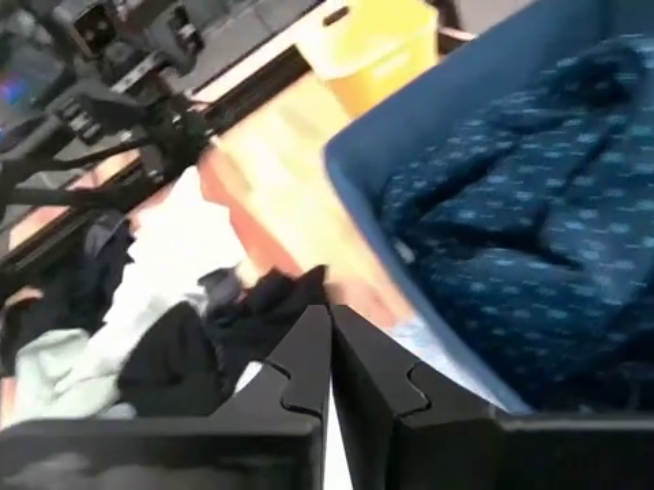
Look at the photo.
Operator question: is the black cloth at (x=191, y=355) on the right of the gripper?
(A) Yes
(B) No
B
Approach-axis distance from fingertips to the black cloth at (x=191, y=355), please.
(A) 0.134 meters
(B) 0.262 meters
B
